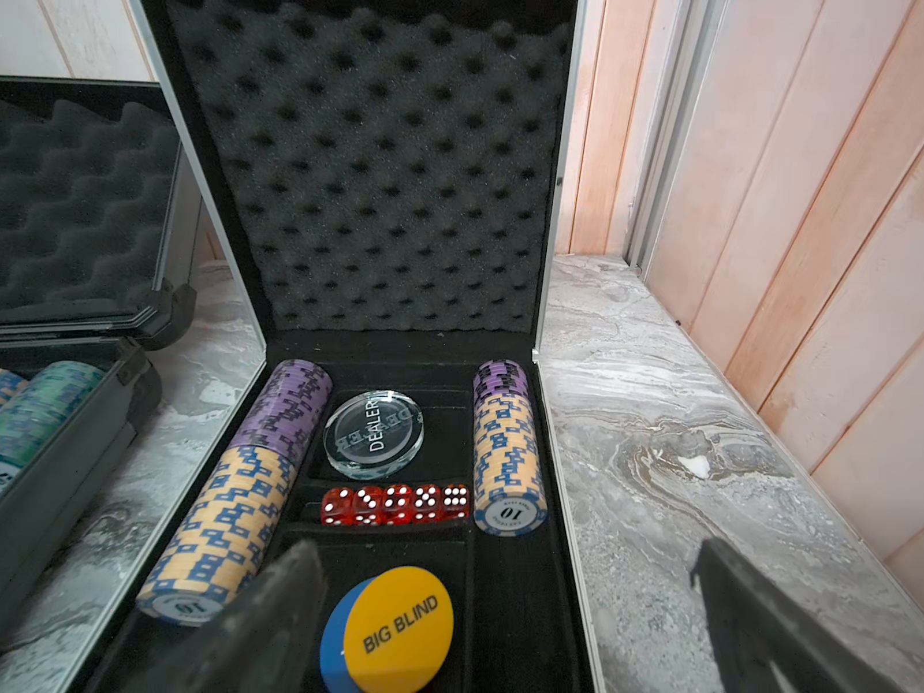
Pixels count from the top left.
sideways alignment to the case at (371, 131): Left by 8.3 cm.
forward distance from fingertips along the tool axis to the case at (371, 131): 18.3 cm.
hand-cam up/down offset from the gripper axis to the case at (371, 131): Up by 9.0 cm.
